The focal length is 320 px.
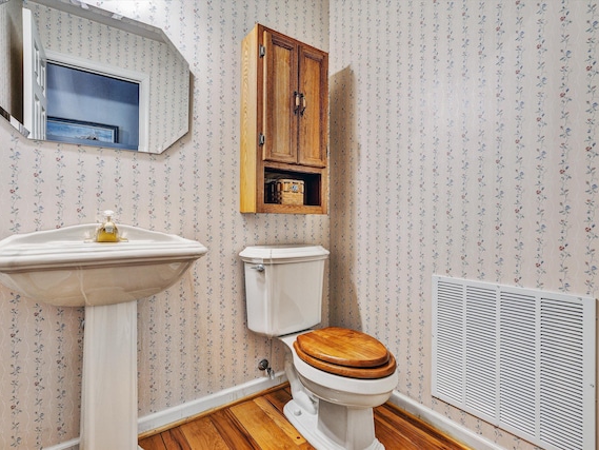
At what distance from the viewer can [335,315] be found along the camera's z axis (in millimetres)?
1956

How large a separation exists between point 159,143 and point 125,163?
0.16 metres

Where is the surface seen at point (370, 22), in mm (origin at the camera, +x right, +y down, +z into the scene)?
(377, -1080, 1716)

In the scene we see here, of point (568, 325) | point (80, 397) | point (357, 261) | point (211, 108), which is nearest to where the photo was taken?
point (568, 325)

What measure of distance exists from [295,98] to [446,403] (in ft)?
5.10

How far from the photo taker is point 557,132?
1079 millimetres

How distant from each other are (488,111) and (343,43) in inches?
39.6

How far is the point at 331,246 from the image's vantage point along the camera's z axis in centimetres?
198

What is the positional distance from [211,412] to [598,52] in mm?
2016

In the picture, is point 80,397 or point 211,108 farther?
point 211,108

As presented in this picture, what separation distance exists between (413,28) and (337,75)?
20.6 inches

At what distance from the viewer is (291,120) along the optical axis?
62.7 inches

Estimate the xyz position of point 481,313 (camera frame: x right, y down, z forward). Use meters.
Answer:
(0.71, 0.35, 1.26)

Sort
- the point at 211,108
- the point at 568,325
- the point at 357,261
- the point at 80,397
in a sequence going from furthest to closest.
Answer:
the point at 357,261
the point at 211,108
the point at 80,397
the point at 568,325

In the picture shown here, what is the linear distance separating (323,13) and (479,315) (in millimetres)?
1863

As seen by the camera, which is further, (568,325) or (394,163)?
(394,163)

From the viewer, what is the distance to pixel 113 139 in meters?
1.27

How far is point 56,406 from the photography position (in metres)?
1.18

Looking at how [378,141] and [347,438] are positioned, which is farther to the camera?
[378,141]

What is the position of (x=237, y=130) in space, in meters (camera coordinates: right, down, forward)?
(-0.31, -0.47, 1.60)

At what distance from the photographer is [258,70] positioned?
4.93 feet

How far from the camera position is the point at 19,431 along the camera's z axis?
1123 mm

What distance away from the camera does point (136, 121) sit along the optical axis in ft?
4.33
